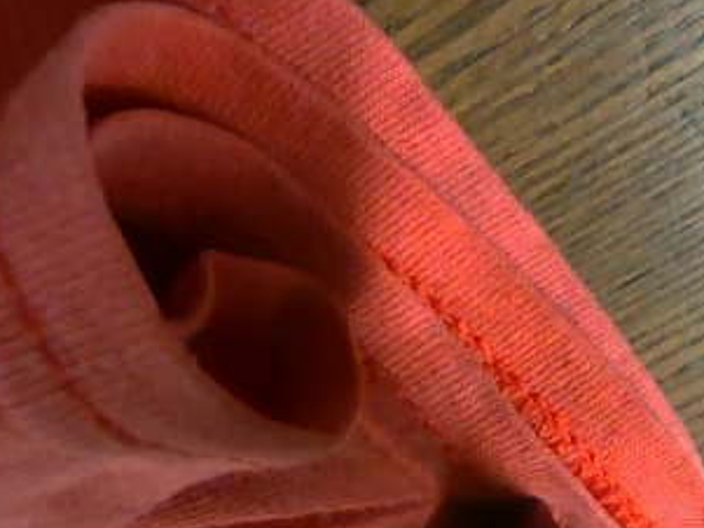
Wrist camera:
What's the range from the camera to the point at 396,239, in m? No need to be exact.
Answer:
0.07m
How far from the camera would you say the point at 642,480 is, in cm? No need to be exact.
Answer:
9cm
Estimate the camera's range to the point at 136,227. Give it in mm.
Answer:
71mm
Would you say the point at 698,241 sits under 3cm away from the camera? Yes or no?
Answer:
no
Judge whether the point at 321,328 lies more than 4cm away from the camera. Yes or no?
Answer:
yes
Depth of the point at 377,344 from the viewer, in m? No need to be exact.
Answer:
0.08m
